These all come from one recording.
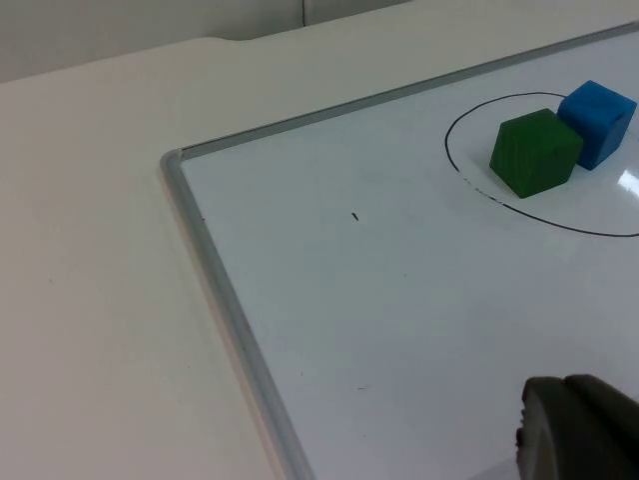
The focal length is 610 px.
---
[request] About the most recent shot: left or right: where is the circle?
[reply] right
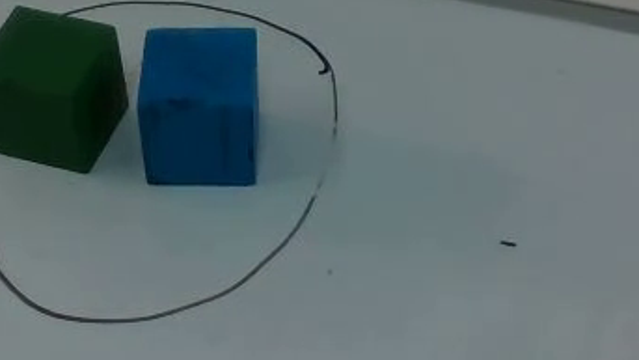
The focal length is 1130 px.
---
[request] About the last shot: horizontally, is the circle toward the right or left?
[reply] left
